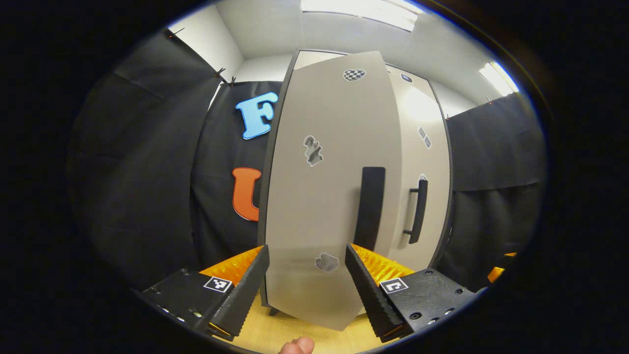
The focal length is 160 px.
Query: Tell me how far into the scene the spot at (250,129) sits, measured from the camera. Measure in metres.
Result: 0.79
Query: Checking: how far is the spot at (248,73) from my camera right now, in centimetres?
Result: 88
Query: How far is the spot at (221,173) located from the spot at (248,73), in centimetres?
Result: 91
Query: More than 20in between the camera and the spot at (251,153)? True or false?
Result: True
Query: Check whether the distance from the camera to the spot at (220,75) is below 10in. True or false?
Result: False
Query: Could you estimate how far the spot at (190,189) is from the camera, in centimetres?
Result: 66
